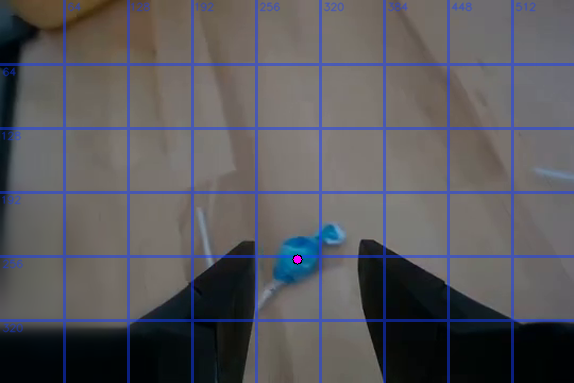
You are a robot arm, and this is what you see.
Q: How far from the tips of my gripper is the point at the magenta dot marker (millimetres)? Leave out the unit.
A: 71
